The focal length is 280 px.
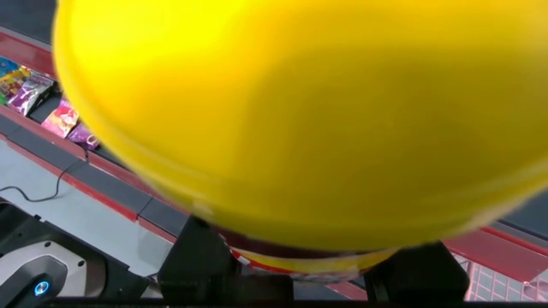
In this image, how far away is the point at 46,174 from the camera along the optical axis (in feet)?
4.435

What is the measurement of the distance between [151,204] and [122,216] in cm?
17.9

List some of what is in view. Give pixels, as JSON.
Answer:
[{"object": "yellow lid", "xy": [300, 111]}]

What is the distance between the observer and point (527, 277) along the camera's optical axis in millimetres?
230

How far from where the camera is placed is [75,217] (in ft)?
4.053

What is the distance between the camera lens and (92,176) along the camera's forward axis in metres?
1.200

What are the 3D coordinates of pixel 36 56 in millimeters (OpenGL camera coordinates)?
(-320, 131, -386)

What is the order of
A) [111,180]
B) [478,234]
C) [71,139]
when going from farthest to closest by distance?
[111,180] > [71,139] > [478,234]

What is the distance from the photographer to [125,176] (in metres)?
0.772

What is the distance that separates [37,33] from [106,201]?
37.09 inches

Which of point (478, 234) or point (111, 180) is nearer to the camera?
point (478, 234)

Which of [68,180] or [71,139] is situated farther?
[68,180]

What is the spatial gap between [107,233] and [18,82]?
642 millimetres

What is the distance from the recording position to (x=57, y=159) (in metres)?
1.256

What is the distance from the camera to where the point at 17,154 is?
141.3 cm

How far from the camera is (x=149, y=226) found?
3.699ft

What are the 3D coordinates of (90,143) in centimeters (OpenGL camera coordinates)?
(-51.4, 2.8, -80.1)

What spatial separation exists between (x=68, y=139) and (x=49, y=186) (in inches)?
27.51
